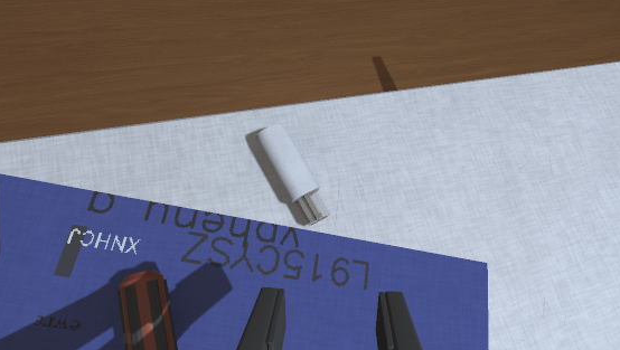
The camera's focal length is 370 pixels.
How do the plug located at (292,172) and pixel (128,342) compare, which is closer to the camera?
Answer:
pixel (128,342)
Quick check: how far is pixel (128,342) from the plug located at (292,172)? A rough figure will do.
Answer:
0.10 m
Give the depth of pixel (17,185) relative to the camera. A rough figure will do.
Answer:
0.18 m
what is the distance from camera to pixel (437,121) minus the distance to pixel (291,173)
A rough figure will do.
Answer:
0.05 m
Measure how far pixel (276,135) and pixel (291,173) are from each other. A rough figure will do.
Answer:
0.02 m
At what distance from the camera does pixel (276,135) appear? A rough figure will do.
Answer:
0.20 m
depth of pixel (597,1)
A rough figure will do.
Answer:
1.81 m
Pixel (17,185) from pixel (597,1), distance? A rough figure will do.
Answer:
2.42 m
